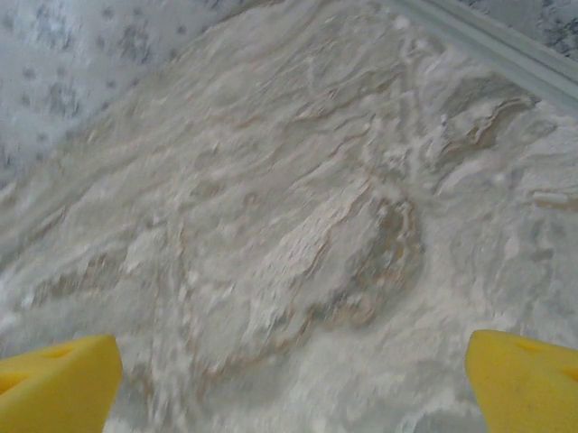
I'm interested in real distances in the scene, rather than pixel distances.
Q: distance between the spot at pixel (x=115, y=29) and the spot at pixel (x=323, y=161)? Answer: 31.2 centimetres
Which is at less depth: the spot at pixel (x=414, y=106) or the spot at pixel (x=182, y=83)? Answer: the spot at pixel (x=414, y=106)
Could you estimate how far the spot at pixel (x=115, y=29) is from the camera? Answer: 41.6 centimetres
Is the distance from the camera to the spot at pixel (x=543, y=403) smaller than the distance from the camera to the spot at pixel (x=424, y=27)? Answer: yes
